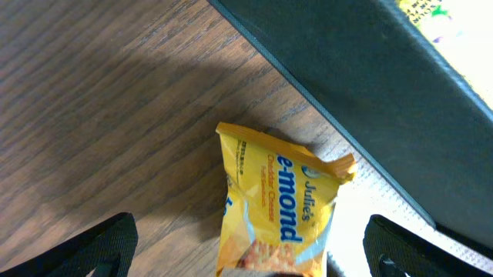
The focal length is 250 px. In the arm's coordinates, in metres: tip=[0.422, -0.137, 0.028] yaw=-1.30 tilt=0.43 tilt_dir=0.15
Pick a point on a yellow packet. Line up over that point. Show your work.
Yellow packet: pixel (283, 184)
Going straight down, the gripper lands at: (245, 223)
Error right in the picture ≈ 0.014 m
Error up in the picture ≈ 0.016 m
Picture right, in the arm's axes = (cos(yaw), sin(yaw)) = (cos(-1.30), sin(-1.30)) = (0.267, -0.964)
Picture up, in the arm's axes = (-sin(yaw), cos(yaw)) = (0.964, 0.267)
Move = error right × picture right + error up × picture up = 0.014 × (0.267, -0.964) + 0.016 × (0.964, 0.267) = (0.019, -0.009) m
Target = tip + move = (0.422, -0.137) + (0.019, -0.009) = (0.441, -0.146) m
Length of the move = √(0.019² + (-0.009)²) = 0.021 m
Already lined up (within 0.02 m)? 0.021 ≥ 0.02, so no
